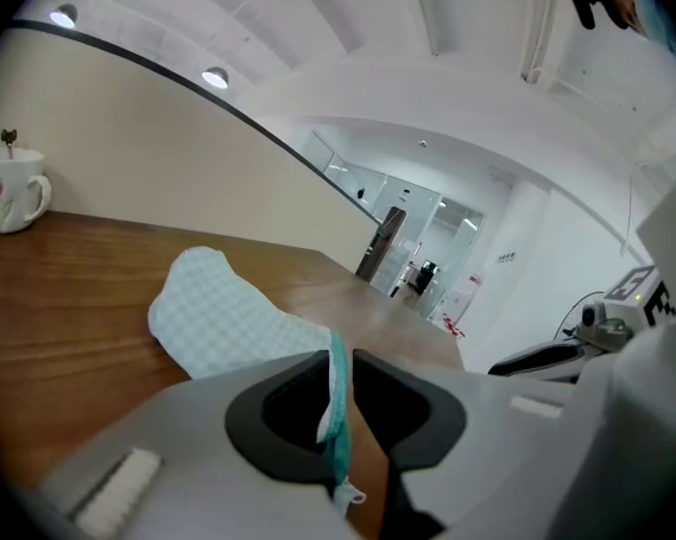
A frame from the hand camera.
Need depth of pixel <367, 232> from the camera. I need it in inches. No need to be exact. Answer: It's roughly 42in from the lens.
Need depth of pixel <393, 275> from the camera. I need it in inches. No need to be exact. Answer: It's roughly 142in from the lens.
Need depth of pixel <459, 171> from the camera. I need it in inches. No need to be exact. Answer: It's roughly 110in from the lens.
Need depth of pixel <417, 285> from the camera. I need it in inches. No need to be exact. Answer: It's roughly 155in from the lens.
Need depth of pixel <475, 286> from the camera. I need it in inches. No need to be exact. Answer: It's roughly 85in from the lens.
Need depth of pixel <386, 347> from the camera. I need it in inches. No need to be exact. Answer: It's roughly 11in from the lens.
